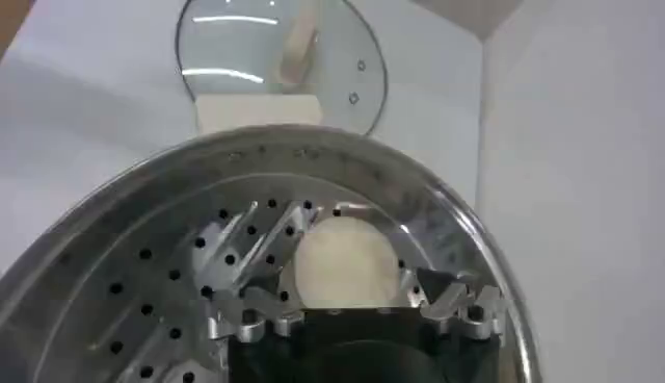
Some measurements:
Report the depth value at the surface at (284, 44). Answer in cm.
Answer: Roughly 47.1 centimeters
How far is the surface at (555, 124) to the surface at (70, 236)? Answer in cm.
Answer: Roughly 50.3 centimeters
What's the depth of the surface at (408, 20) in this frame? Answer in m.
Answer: Roughly 0.566 meters
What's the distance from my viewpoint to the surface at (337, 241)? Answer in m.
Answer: Roughly 0.219 meters
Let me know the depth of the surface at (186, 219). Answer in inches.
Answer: Roughly 8.9 inches
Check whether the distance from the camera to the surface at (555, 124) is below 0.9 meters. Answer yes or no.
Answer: Yes
